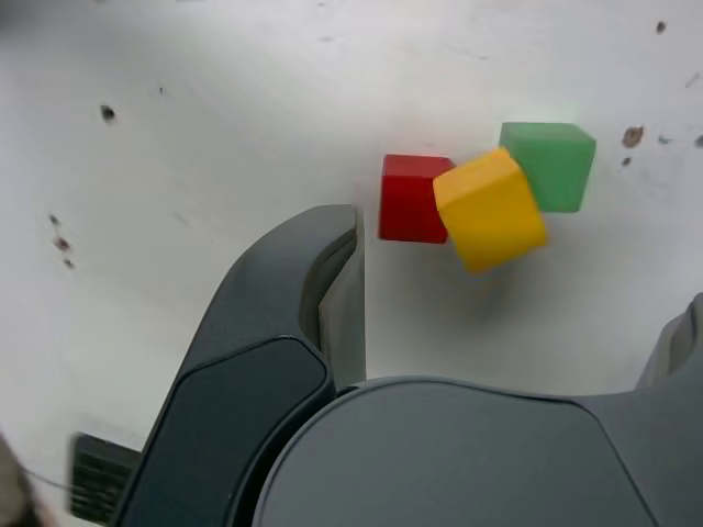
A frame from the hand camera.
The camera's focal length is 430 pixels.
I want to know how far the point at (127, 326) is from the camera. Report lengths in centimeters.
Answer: 35.2
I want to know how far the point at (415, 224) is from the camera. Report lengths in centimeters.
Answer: 23.3
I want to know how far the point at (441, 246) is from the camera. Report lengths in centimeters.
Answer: 28.7
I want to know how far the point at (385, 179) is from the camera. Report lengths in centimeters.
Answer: 22.5
